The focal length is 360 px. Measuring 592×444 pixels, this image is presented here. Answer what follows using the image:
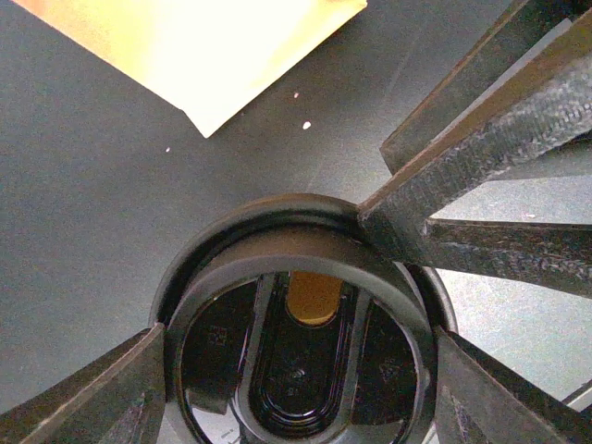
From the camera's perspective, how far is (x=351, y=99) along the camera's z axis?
19.9cm

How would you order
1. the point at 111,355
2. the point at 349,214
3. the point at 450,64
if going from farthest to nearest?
1. the point at 450,64
2. the point at 349,214
3. the point at 111,355

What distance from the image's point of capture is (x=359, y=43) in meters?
0.196

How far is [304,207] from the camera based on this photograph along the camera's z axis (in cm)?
9.6

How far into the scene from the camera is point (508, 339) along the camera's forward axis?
21.3 cm

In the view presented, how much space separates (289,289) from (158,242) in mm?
144

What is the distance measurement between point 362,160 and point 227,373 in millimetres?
148

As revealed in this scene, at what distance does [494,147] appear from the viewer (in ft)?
0.208

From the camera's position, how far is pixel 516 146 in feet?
0.201

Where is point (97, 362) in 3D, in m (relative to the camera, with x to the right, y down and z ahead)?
(-0.039, 0.027, 0.071)

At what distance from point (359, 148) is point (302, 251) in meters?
0.133

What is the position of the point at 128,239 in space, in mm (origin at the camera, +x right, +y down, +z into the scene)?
(-99, 8, 211)

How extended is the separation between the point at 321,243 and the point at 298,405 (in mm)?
43

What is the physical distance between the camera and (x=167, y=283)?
0.101 meters

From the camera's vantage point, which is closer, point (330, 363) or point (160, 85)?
point (330, 363)

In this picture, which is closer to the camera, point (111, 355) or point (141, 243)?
point (111, 355)

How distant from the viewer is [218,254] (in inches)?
3.71

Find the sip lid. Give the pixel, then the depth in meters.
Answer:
(296, 342), 0.093 meters
